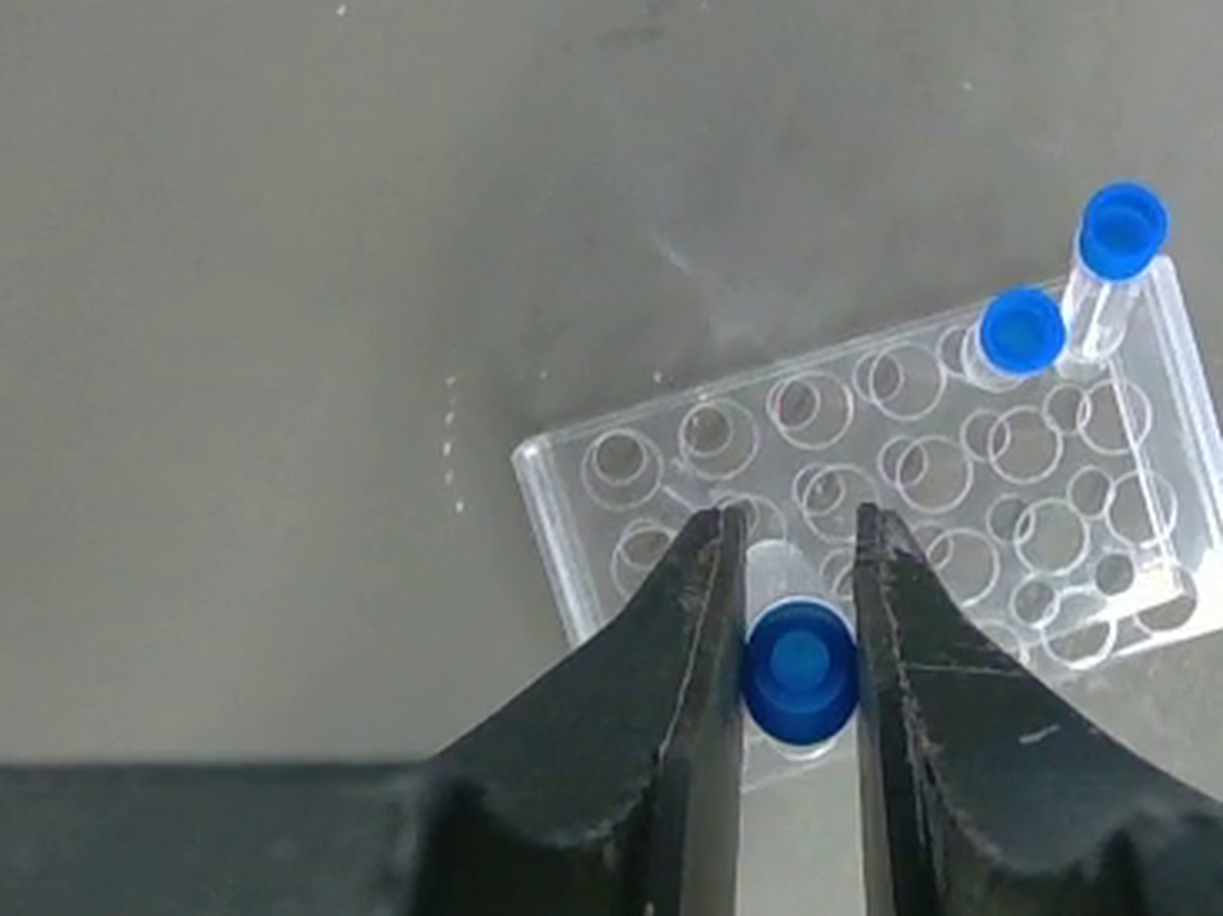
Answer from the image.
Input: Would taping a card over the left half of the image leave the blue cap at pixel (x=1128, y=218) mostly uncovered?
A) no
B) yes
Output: B)
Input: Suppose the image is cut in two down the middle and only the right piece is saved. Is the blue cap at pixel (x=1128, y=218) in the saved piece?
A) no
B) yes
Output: B)
